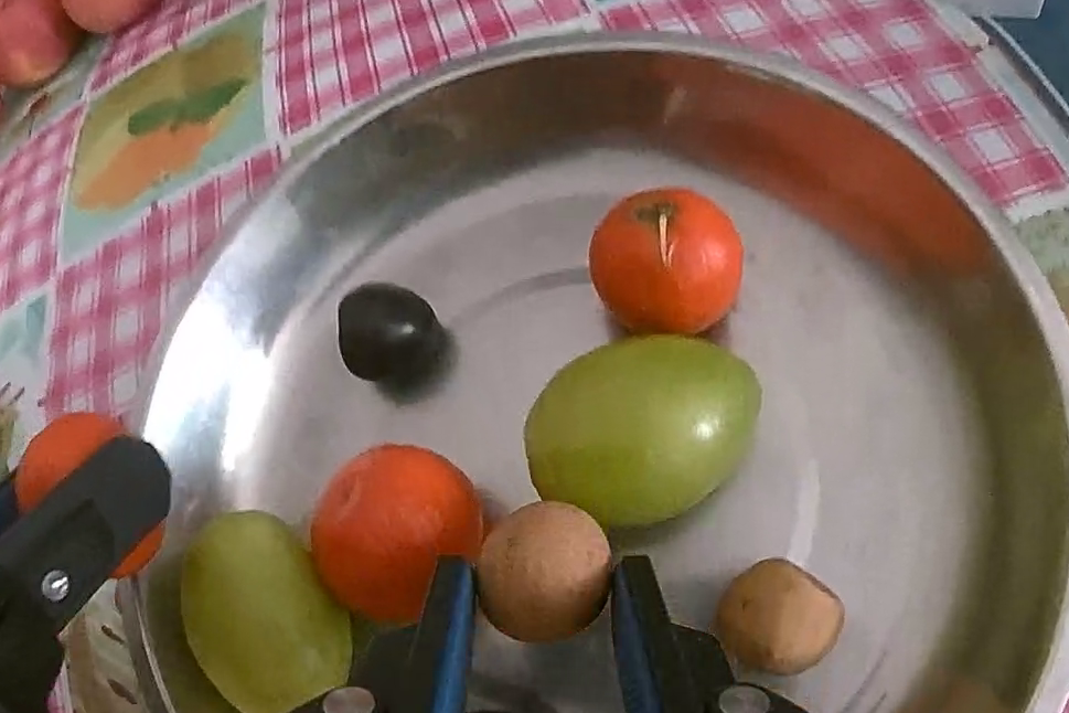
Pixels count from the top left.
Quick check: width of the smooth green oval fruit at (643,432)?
4.7 centimetres wide.
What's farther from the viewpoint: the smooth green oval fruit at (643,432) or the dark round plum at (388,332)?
The dark round plum, by depth.
